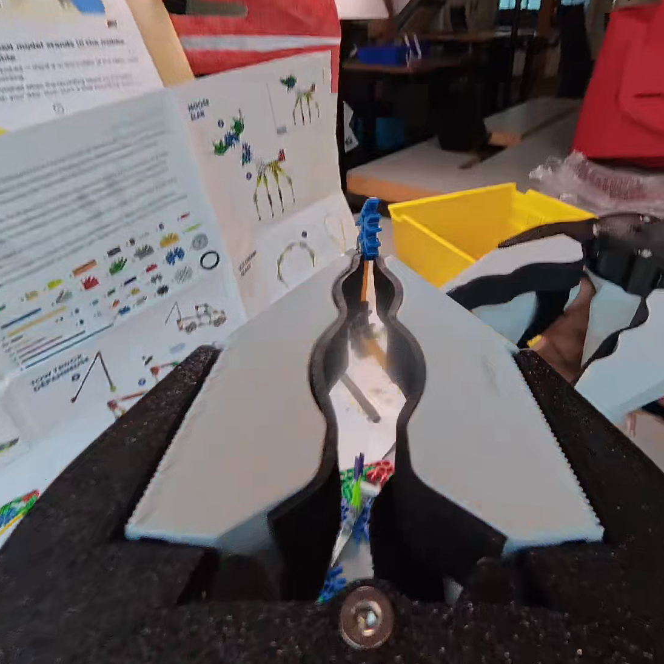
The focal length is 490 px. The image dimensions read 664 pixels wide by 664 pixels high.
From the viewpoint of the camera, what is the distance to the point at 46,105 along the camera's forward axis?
35.8 centimetres

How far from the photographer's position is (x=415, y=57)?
332.3 centimetres

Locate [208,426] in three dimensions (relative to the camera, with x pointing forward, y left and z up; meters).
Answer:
(0.082, 0.019, -0.015)

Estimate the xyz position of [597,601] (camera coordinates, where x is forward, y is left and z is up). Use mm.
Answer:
(56, -32, -31)

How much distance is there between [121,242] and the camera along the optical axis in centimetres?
36.9

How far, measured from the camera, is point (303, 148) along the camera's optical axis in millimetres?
499

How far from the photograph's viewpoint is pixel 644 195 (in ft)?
2.303

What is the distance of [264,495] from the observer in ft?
0.234

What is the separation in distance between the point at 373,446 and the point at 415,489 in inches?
14.33

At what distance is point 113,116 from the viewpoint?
0.341 meters

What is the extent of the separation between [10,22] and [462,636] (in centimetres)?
44.3

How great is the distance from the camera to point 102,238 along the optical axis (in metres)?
0.357

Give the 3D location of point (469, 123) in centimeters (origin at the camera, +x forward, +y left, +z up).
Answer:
(110.8, -33.4, 49.8)

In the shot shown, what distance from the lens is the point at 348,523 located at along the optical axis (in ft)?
1.163
